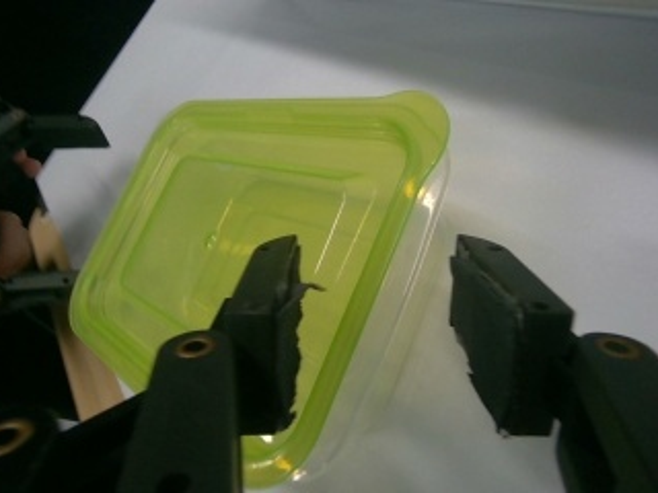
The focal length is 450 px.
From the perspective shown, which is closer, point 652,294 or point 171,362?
point 171,362

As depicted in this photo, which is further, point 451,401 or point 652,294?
point 451,401

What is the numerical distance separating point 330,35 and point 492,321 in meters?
0.209

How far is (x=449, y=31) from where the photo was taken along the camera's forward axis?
0.190 metres

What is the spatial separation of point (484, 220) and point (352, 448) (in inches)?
3.50

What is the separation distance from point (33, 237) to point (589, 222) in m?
0.415

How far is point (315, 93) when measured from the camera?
0.232 m

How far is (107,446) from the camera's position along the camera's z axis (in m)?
0.064

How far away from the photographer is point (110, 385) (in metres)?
0.246

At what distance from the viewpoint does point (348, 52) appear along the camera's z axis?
0.745 ft

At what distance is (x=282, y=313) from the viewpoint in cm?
7.9

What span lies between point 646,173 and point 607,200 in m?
0.012

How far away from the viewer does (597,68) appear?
5.71 inches

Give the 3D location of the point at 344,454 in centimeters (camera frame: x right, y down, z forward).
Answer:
(0.5, 7.1, 15.1)

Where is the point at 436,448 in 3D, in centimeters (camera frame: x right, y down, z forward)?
(3.3, 6.1, 13.4)

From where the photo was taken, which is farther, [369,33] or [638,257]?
[369,33]

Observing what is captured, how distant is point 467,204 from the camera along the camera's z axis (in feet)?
0.514
